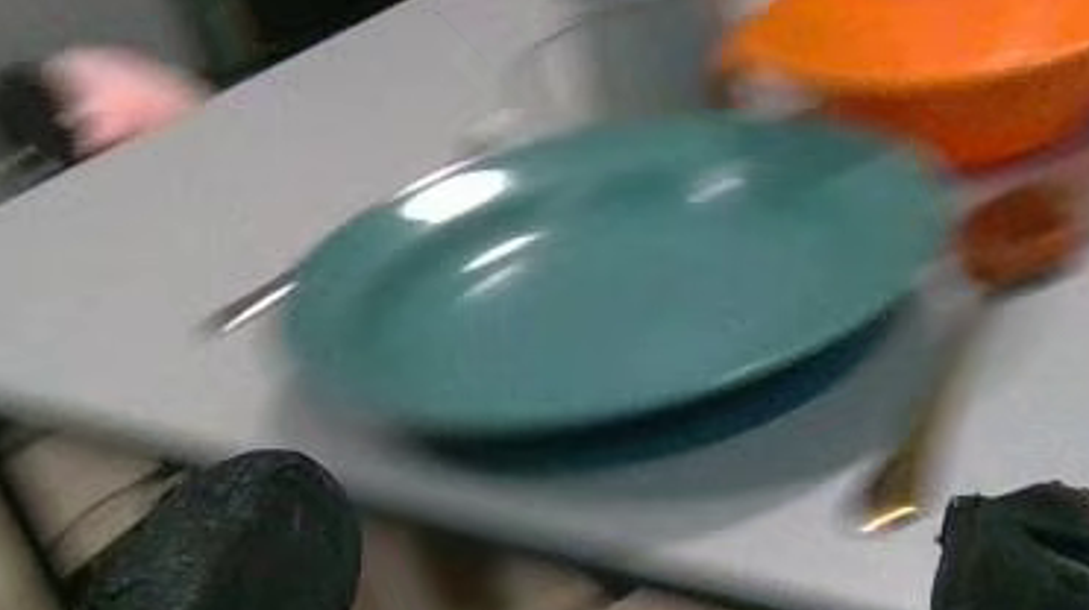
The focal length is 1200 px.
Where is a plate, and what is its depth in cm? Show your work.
Location: (614, 274)
Edge pixels: (288, 344), (950, 197)
Size in pixels = sqrt((950 - 288)^2 + (344 - 197)^2) = 678 px
Actual size ≈ 23.5 cm
Depth = focal length * actual size / size in pixels = 1200 * 23.5 / 678 = 41.6 cm
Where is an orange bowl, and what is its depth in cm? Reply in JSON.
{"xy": [1040, 24], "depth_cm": 50.6}
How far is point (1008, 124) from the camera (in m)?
0.46
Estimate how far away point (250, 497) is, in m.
0.08
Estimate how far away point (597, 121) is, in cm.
53.0
